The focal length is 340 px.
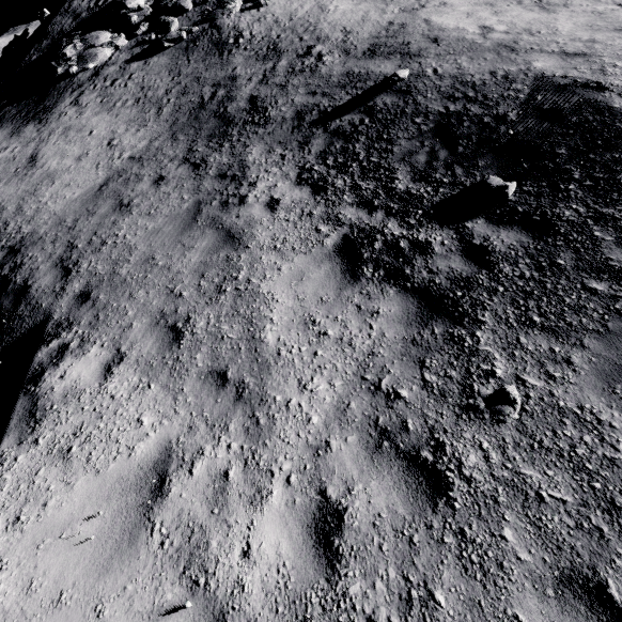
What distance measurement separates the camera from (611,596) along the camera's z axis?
2319 mm

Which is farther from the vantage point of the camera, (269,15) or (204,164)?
(269,15)

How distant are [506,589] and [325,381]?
2.45 meters

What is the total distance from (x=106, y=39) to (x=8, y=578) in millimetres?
21436

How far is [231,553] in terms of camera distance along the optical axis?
3144 millimetres

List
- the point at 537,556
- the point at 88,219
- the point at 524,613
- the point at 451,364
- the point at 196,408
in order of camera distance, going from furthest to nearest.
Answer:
the point at 88,219
the point at 196,408
the point at 451,364
the point at 537,556
the point at 524,613

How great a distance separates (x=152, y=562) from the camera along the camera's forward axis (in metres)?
3.20

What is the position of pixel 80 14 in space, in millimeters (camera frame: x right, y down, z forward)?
(-13597, -17580, 20662)

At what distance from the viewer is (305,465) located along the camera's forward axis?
360 centimetres

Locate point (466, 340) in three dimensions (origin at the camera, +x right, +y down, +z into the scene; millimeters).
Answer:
(1881, 353, 4058)

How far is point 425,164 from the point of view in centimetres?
700

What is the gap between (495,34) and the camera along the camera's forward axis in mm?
9696

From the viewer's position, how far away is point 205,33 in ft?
47.5

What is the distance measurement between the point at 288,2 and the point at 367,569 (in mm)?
19769

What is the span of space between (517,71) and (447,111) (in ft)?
6.60

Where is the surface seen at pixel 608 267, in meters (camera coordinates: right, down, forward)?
(3.72, -0.54, 4.13)

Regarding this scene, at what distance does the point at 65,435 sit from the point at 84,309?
293 centimetres

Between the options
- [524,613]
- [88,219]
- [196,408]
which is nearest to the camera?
[524,613]

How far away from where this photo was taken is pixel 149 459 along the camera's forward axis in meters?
4.03

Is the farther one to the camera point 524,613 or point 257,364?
point 257,364

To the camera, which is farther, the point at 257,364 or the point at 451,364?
the point at 257,364

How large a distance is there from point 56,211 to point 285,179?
6830 mm

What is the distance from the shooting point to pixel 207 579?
9.91ft
